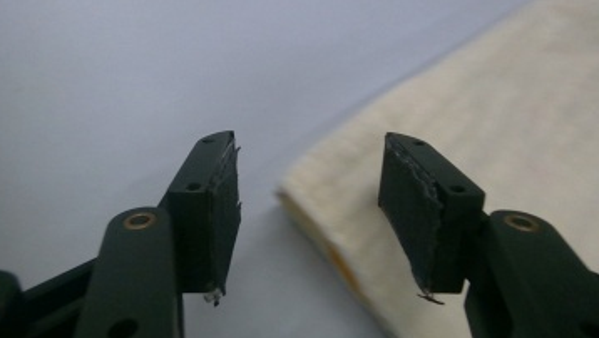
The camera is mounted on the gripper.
<question>Which is closest to the camera between the spot at (501, 293) and the spot at (156, 107)?
A: the spot at (156, 107)
B: the spot at (501, 293)</question>
<answer>B: the spot at (501, 293)</answer>
<question>Estimate the real-world distance between the spot at (501, 293) and the spot at (288, 206).
A: 0.075 meters
B: 0.158 meters</question>
<answer>A: 0.075 meters</answer>
<question>In this picture, how far from the camera is the spot at (305, 221)?
A: 0.124 meters
B: 0.060 meters</question>
<answer>A: 0.124 meters</answer>
<question>I need to know if the spot at (288, 206) is closer than 0.3 meters to the camera.
A: No
B: Yes</question>
<answer>B: Yes</answer>
<question>the depth at the spot at (517, 27)?
A: 0.095 meters
B: 0.172 meters</question>
<answer>B: 0.172 meters</answer>
<question>Can you tell how far the spot at (156, 122) is from the camera?
A: 0.142 meters
B: 0.205 meters</question>
<answer>A: 0.142 meters</answer>
<question>What is the depth value of the spot at (256, 283)?
A: 0.076 meters
B: 0.116 meters</question>
<answer>B: 0.116 meters</answer>
